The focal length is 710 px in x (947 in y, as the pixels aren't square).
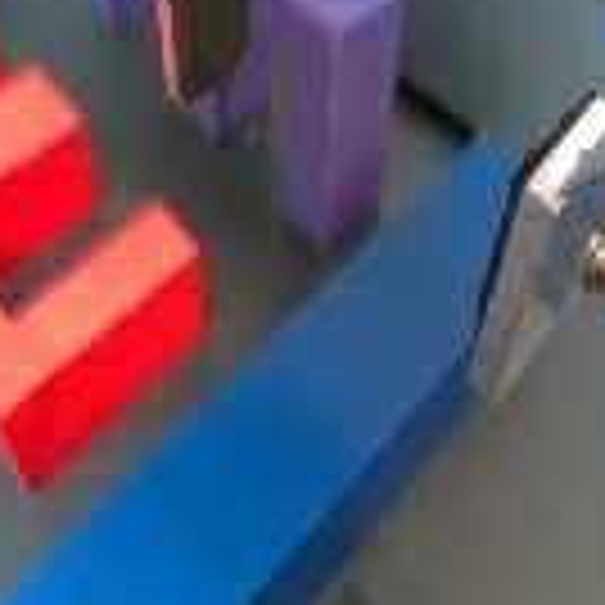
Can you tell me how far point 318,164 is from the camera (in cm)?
23.4

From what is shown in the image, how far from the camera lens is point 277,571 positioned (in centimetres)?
15.5

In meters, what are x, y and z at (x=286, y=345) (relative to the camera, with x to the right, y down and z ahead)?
(-0.004, 0.008, 0.185)

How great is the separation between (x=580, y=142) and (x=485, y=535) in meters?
0.112

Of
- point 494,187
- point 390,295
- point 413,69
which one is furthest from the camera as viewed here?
point 413,69

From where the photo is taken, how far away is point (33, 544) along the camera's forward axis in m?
0.195

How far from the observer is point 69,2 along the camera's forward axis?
33.0cm

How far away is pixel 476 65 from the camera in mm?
276

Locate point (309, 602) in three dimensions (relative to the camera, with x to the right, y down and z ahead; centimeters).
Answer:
(0.2, 6.0, 18.5)

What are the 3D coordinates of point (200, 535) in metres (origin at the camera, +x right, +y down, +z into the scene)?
(-0.023, 0.039, 0.158)

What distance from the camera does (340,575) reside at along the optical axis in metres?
0.192

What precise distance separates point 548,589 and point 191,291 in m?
0.122

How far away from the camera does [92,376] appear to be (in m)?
0.201

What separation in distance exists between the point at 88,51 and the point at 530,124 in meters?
0.188

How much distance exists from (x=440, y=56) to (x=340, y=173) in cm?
7.7

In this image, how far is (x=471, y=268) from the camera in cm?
20.0

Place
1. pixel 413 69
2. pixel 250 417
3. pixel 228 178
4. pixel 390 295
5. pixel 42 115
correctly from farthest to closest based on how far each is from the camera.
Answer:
pixel 413 69, pixel 228 178, pixel 42 115, pixel 390 295, pixel 250 417

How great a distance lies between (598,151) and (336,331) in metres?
0.091

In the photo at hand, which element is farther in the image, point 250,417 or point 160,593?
point 250,417

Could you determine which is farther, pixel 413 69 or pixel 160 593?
pixel 413 69

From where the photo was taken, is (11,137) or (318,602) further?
(11,137)

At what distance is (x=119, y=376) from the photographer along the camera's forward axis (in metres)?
0.210

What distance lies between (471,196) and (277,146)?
9.4 cm
